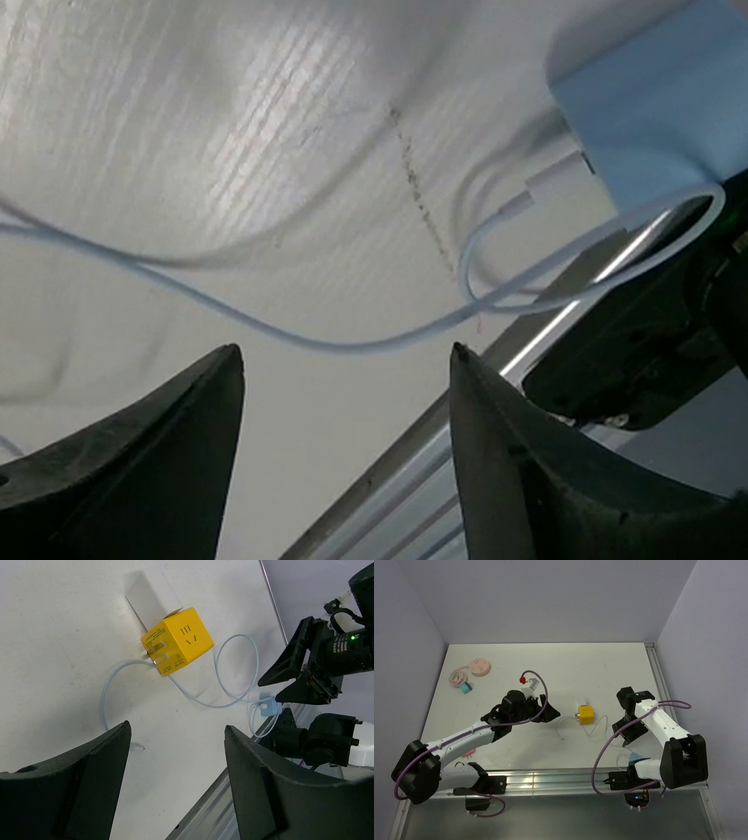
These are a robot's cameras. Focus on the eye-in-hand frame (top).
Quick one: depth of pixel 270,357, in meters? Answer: 0.234
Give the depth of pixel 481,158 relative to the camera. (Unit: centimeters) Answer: 18.6
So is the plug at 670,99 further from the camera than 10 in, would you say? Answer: no
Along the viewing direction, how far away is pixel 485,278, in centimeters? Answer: 22.0
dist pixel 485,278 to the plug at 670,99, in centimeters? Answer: 8.5
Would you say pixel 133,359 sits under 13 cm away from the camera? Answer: no
